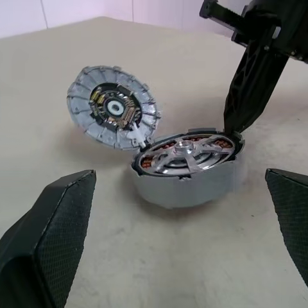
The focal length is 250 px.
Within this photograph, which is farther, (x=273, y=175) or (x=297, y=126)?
(x=297, y=126)

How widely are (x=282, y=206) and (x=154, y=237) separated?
0.332 ft

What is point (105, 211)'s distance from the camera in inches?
7.52

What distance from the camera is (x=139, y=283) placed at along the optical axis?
0.149 m

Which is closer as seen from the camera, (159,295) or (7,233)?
(7,233)

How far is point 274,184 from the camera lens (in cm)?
9.9

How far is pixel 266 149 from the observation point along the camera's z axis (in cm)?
25.6

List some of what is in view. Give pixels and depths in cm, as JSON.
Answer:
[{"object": "motor housing", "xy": [186, 180], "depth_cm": 16.7}, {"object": "spoked rotor", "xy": [186, 152], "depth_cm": 19.6}, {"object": "lid", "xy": [114, 107], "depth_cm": 22.5}]

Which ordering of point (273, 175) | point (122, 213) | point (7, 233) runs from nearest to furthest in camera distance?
point (7, 233)
point (273, 175)
point (122, 213)

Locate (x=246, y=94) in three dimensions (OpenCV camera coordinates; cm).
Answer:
(7.2, -4.6, 19.7)

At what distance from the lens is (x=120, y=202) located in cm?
19.8

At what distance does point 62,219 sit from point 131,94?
175 millimetres

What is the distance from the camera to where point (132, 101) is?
0.230m

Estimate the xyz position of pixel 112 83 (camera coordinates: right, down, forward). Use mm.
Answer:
(-36, -62, 223)

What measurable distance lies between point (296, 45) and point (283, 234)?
5.35 inches

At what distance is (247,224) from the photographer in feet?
0.590

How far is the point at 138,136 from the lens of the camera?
0.224 m

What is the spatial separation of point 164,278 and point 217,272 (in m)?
0.033
